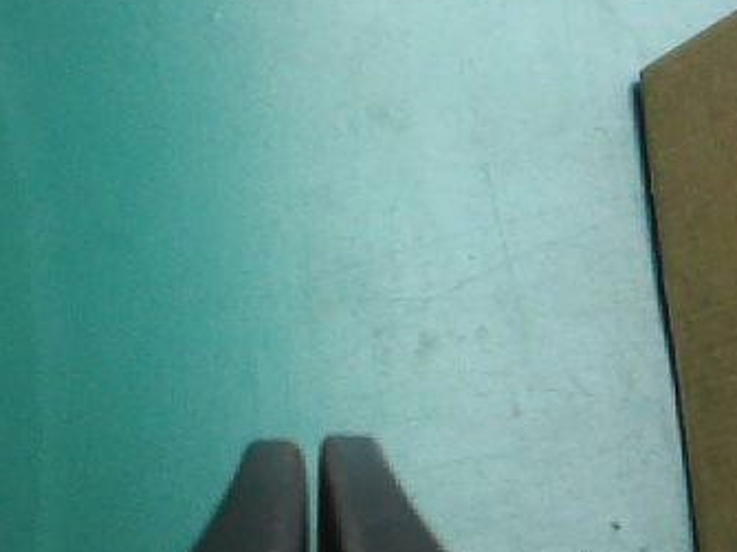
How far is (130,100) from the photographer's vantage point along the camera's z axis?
327 millimetres

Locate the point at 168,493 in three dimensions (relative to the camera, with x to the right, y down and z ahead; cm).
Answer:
(-5.6, 6.1, 30.5)

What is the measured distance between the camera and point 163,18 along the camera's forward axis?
1.098 ft

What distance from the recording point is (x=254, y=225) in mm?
327

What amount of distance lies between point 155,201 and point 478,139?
4.10 inches

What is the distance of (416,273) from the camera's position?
0.34 m

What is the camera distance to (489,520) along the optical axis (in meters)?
0.32

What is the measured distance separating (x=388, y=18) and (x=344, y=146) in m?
0.05

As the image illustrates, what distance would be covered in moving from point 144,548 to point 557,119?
18.2 centimetres

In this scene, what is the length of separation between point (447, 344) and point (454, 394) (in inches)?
0.60

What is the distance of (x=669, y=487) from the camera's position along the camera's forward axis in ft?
1.07

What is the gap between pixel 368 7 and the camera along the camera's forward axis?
35.2cm

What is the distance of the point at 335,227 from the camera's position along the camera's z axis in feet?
1.10

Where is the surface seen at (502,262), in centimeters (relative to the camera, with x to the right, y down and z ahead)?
(4.1, -0.4, 33.9)

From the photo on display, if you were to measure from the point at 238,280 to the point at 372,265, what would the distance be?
42 millimetres

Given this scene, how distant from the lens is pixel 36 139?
320 millimetres

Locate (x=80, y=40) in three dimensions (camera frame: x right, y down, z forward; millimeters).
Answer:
(-89, -73, 328)

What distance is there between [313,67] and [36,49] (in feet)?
0.28
